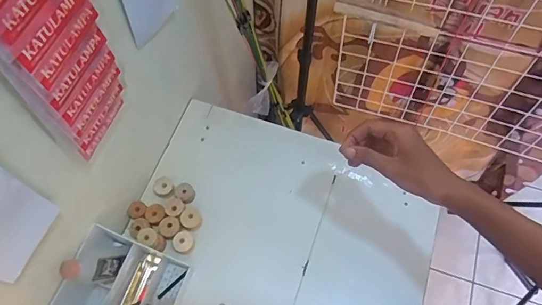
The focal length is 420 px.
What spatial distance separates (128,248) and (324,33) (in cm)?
67.9

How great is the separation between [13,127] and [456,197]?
46.0 centimetres

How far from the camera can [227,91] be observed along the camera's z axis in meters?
1.017

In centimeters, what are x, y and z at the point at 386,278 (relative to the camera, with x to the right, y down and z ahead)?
(18.4, 20.1, 67.0)

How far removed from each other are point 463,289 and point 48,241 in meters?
1.243

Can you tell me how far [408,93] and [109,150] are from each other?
0.689 meters

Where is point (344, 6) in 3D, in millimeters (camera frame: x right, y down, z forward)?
(132, -262, 753)

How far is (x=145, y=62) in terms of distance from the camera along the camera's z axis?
0.623 metres

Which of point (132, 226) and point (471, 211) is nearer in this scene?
point (471, 211)

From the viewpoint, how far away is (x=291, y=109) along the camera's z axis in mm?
1139

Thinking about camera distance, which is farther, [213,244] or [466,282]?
[466,282]

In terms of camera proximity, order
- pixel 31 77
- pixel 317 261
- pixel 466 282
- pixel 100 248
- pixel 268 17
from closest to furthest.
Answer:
pixel 31 77 < pixel 100 248 < pixel 317 261 < pixel 268 17 < pixel 466 282

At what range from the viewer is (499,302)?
51.15 inches

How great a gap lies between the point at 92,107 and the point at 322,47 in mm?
706

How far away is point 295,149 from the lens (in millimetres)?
768

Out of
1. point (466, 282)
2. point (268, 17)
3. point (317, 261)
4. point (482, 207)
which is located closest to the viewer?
point (482, 207)

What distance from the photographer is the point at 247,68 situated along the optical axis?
3.382 ft

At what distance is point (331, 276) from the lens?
26.73 inches

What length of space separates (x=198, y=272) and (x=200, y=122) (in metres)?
0.279

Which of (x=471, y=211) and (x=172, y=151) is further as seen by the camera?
(x=172, y=151)

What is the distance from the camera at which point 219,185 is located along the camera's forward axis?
0.719 m

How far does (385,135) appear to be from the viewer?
495 millimetres

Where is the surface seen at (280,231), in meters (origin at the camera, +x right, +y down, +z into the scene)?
(0.016, 0.131, 0.700)
